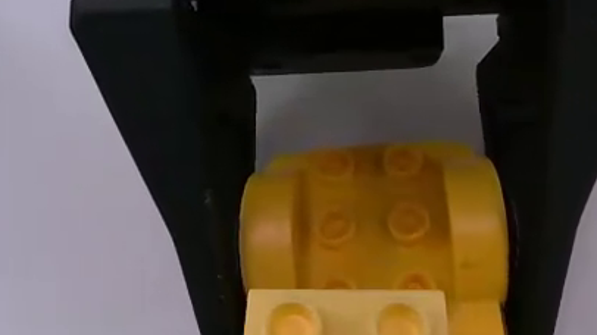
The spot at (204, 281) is three centimetres above the tabletop.
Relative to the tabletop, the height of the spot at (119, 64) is seven centimetres.
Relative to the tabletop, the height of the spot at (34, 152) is zero centimetres.
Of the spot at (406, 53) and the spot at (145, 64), the spot at (145, 64) is higher.
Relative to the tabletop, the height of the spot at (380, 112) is zero centimetres.
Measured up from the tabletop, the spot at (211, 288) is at three centimetres.
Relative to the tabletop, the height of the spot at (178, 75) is six centimetres.
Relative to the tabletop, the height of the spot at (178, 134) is six centimetres.
